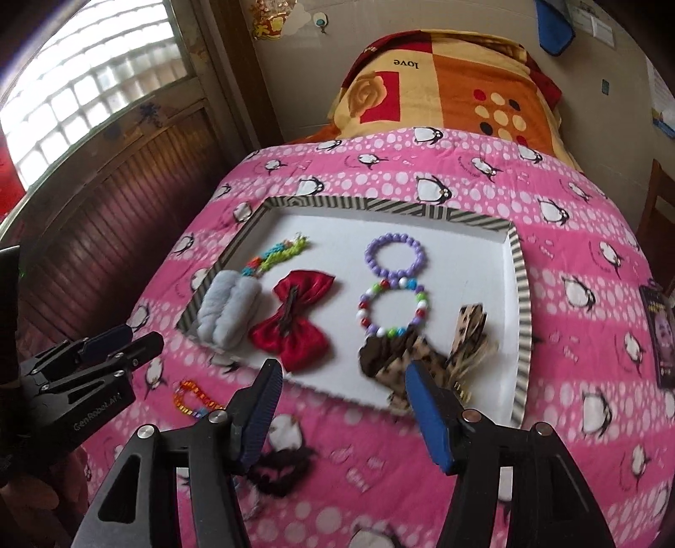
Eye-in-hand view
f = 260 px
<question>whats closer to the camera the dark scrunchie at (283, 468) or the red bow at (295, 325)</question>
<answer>The dark scrunchie</answer>
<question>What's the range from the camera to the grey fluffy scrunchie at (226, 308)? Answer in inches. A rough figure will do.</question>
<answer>9 inches</answer>
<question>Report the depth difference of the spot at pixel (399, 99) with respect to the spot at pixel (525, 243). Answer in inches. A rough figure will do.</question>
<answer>5 inches</answer>
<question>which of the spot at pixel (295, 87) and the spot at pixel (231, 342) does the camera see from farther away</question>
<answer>The spot at pixel (295, 87)</answer>
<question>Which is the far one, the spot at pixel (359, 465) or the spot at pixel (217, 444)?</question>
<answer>The spot at pixel (359, 465)</answer>
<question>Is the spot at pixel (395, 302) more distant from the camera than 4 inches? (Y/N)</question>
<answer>Y</answer>
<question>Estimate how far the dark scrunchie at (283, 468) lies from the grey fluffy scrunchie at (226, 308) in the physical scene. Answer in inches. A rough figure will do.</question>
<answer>6 inches</answer>
